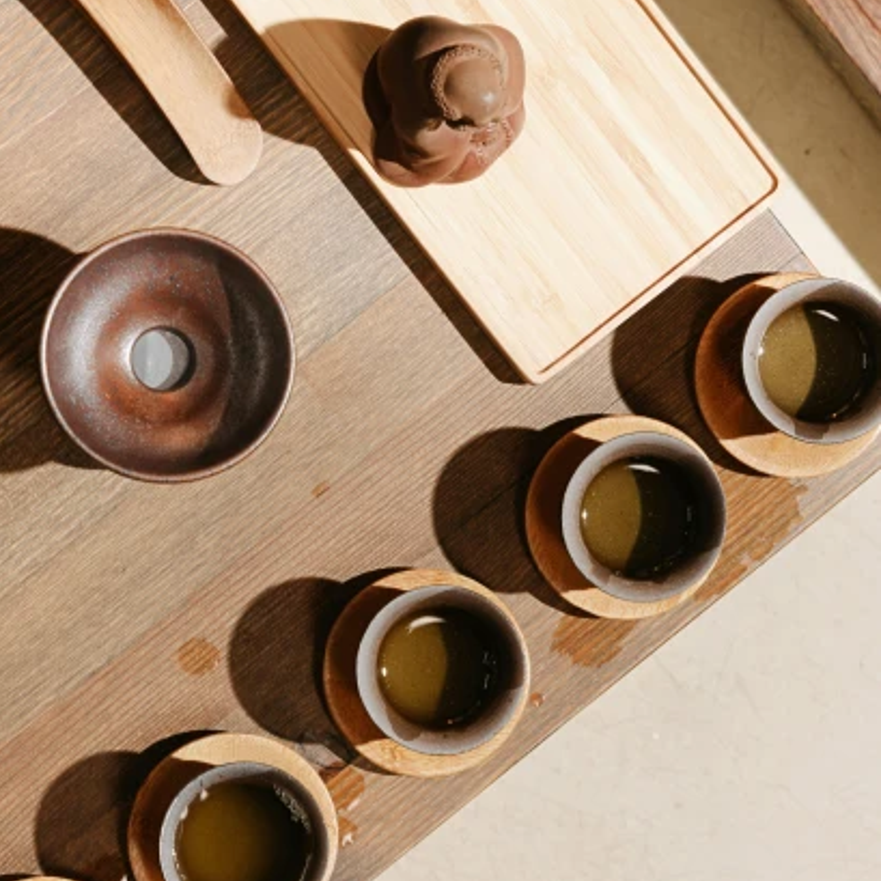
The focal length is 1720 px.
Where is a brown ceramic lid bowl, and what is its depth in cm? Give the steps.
Location: (166, 356)
Edge pixels: (82, 261), (253, 449)
Apparent size = √((253 - 82)² + (449 - 261)²) = 254 px
True size ≈ 9.2 cm
Depth = focal length × true size / apparent size = 1720 × 9.2 / 254 = 62.3 cm
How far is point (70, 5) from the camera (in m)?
0.640
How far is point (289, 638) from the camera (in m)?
0.651
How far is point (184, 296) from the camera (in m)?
0.634
